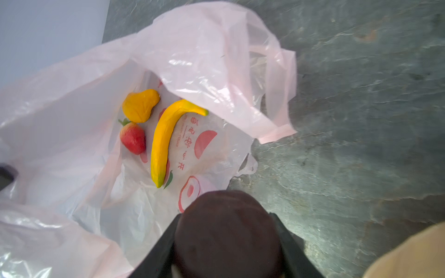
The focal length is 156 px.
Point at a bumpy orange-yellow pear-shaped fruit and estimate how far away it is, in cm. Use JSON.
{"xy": [139, 104], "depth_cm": 35.0}
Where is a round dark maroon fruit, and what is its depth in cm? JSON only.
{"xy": [225, 235], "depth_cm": 6.8}
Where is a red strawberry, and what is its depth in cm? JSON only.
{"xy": [133, 140], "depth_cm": 36.0}
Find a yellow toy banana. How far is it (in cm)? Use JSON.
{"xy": [163, 139], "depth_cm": 32.5}
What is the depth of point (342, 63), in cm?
19.4
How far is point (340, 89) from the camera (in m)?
0.19
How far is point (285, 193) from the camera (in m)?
0.22
